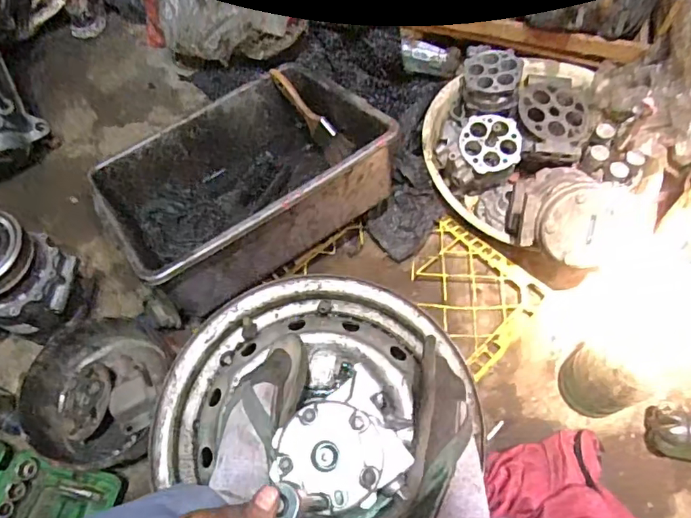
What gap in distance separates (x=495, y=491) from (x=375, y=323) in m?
0.248

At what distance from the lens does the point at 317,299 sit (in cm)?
66.3

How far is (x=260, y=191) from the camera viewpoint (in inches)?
30.75

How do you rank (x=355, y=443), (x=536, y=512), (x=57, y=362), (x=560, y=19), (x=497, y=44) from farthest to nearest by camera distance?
1. (x=497, y=44)
2. (x=560, y=19)
3. (x=57, y=362)
4. (x=536, y=512)
5. (x=355, y=443)

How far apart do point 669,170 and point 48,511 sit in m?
0.984

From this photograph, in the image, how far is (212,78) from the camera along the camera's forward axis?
98.3 cm

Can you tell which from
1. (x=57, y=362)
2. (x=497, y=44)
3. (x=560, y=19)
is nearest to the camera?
(x=57, y=362)

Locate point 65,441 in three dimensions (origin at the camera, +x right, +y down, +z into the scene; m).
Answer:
(-0.365, 0.238, 0.677)

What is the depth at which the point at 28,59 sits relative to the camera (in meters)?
0.979

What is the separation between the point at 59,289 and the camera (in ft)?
2.288

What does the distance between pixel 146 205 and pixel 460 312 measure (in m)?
0.513

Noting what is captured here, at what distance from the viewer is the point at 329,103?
81.2 centimetres

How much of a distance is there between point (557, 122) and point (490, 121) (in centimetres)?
9.9

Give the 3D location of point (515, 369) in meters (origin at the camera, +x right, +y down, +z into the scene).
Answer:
(0.239, 0.155, 0.729)

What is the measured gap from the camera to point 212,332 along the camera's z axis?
62.5 centimetres

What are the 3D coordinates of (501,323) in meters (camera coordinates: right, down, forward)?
(0.225, 0.093, 0.748)

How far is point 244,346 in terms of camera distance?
63.8 cm

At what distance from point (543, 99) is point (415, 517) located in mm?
625

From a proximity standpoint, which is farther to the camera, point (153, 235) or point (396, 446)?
point (153, 235)

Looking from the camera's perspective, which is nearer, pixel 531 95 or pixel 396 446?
pixel 396 446

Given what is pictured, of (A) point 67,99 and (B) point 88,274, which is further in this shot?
(A) point 67,99

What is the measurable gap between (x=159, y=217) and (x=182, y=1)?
40.9cm

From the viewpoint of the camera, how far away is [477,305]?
30.36 inches
